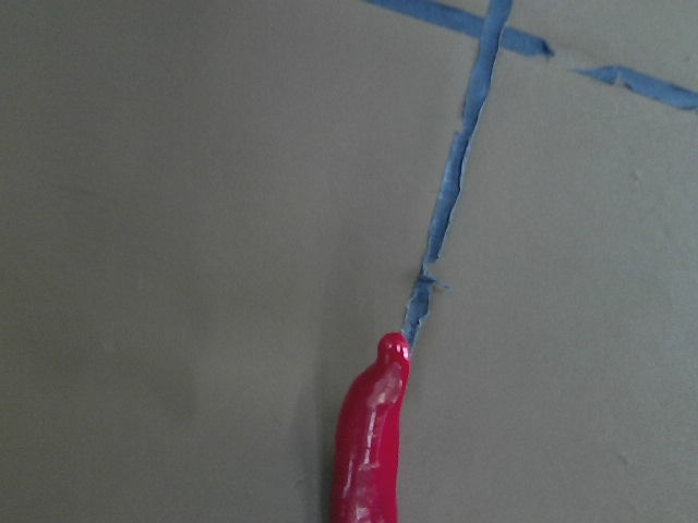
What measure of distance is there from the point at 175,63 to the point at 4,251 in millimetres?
98

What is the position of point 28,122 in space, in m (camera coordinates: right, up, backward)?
(-0.123, 0.055, -0.194)

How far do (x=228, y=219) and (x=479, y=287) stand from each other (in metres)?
0.108

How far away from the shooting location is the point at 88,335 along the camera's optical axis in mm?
196

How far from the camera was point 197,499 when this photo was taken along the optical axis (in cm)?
20.0

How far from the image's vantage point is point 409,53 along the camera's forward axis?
213mm

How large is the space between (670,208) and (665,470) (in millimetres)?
118

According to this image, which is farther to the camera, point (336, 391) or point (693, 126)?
point (693, 126)

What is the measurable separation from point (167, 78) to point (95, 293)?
0.089 meters

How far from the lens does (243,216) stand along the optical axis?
0.204m

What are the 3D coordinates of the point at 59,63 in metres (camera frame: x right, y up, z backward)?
(-0.113, 0.078, -0.196)

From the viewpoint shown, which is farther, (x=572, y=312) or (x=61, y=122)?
(x=572, y=312)

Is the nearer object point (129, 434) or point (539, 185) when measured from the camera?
point (129, 434)

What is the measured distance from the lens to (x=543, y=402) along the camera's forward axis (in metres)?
0.219

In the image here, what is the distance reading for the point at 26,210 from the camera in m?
0.194

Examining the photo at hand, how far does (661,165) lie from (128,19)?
0.235 m

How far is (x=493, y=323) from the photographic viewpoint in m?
0.216

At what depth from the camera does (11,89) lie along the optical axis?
7.63 inches

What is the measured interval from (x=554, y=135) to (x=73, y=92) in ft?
0.651

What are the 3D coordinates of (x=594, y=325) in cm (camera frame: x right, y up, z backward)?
(10.8, -2.7, -22.3)

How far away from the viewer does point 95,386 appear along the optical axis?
0.196 meters
